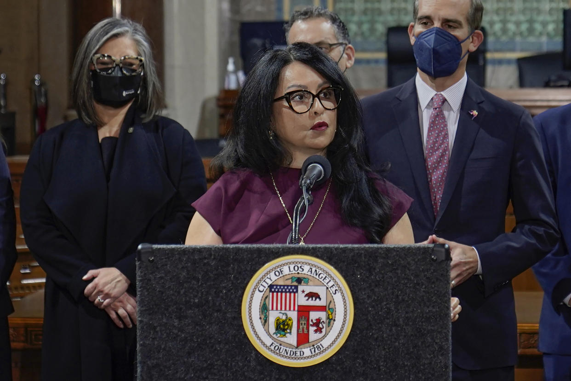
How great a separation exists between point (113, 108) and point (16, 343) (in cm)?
124

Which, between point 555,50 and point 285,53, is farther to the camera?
point 555,50

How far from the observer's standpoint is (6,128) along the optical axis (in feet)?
37.0

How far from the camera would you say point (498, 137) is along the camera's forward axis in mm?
4170

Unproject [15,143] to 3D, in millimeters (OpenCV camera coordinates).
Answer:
(-2054, -355, 11428)

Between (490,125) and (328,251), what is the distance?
177cm

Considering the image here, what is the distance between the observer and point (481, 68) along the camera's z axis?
40.4 ft

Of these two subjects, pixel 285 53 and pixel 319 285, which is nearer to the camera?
pixel 319 285

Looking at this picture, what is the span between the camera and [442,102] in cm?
434

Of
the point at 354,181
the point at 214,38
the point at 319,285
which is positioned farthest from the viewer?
the point at 214,38

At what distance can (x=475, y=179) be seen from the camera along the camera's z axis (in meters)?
4.11

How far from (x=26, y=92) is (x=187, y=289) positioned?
1030 centimetres

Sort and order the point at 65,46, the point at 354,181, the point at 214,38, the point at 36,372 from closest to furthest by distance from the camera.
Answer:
the point at 354,181 → the point at 36,372 → the point at 65,46 → the point at 214,38

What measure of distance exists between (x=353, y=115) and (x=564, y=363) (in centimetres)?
122

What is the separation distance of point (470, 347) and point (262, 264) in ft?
5.36

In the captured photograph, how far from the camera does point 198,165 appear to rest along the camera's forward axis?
195 inches

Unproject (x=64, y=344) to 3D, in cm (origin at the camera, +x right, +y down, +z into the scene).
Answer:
(-68, 48, 463)

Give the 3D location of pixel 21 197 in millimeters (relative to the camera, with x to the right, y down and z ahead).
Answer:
(-836, 21, 4768)

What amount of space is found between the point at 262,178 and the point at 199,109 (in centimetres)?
1149

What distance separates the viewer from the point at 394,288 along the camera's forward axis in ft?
8.44

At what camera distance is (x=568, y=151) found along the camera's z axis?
4.47 m

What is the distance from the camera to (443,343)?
101 inches

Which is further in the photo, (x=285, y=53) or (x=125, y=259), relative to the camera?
(x=125, y=259)
